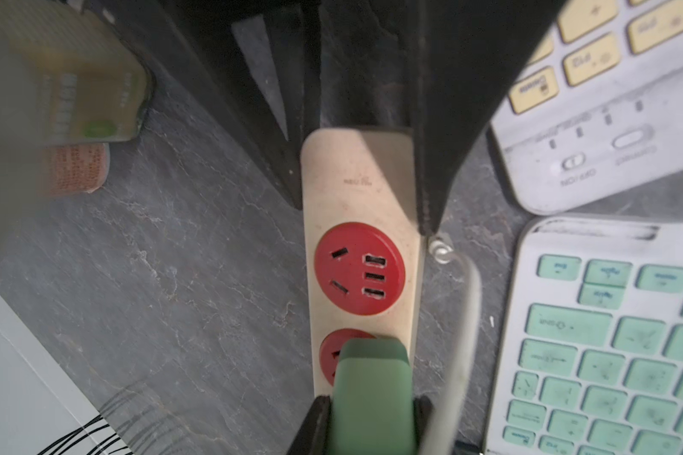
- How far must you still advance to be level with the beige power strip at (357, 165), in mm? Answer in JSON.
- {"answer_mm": 34}
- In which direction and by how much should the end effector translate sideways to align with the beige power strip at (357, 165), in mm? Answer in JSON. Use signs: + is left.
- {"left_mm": 5}
